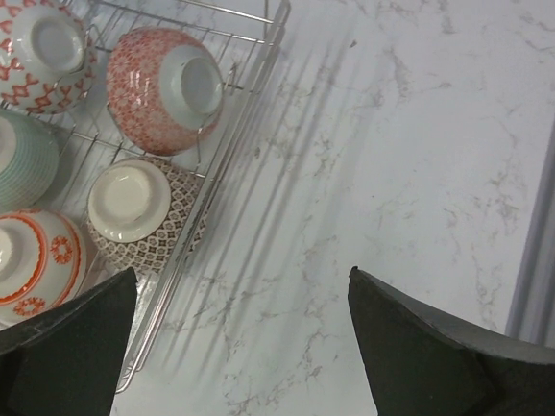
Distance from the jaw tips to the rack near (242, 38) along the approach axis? 0.382 m
